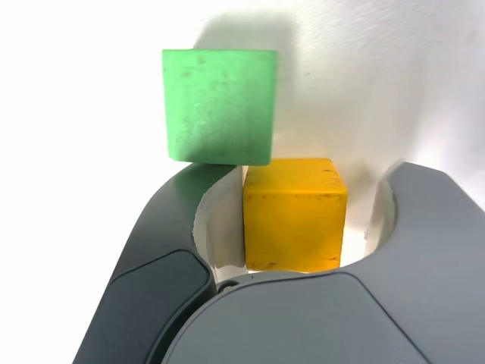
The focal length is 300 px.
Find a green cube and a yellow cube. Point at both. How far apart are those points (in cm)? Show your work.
Green cube: pixel (220, 91), depth ≈ 9.8 cm
Yellow cube: pixel (295, 197), depth ≈ 10.8 cm
Difference in the image plane ≈ 4.5 cm
Depth difference = 10.8 - 9.8 = 1.0 cm
Distance = sqrt(difference in the image plane^2 + depth difference^2) = sqrt(4.5^2 + 1.0^2) = 4.6 cm
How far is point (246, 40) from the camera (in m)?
0.129
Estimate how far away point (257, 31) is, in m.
0.127
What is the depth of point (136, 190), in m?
0.165
